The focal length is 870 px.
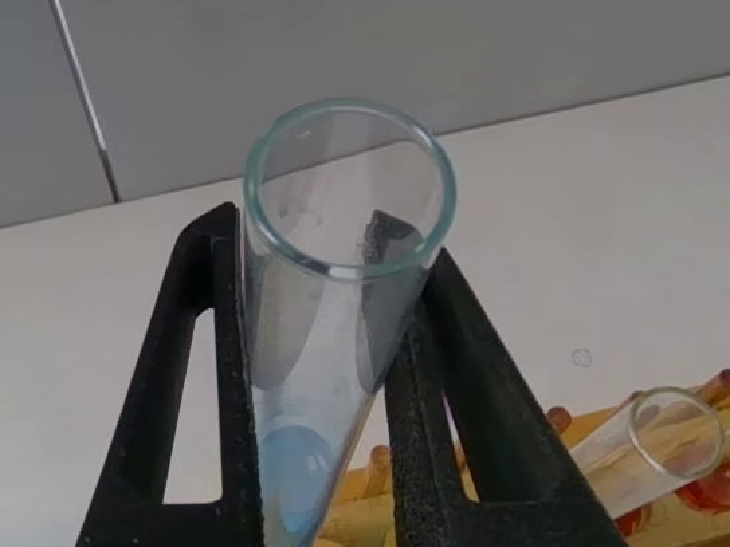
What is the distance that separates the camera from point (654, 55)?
44.4cm

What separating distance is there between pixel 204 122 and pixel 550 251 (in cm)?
17.2

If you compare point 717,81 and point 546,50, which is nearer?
point 546,50

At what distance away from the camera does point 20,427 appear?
36.0 centimetres

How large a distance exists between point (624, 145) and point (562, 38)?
0.243 feet

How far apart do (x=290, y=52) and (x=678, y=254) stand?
204 millimetres

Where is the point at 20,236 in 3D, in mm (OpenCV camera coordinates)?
(-169, -18, 405)

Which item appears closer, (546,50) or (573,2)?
(573,2)

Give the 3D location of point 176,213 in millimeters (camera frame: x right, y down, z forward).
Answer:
(-93, -29, 416)

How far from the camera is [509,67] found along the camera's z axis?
1.364 ft

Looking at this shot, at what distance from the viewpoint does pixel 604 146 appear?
453 millimetres

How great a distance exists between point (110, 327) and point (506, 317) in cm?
18.0

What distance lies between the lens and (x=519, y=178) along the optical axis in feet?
1.447

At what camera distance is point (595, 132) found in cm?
45.8

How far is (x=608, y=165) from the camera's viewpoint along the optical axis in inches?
17.63

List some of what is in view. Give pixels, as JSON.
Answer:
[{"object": "tube", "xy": [314, 366]}]

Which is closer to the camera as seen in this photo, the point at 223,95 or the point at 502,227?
the point at 223,95

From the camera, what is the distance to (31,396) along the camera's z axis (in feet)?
1.204
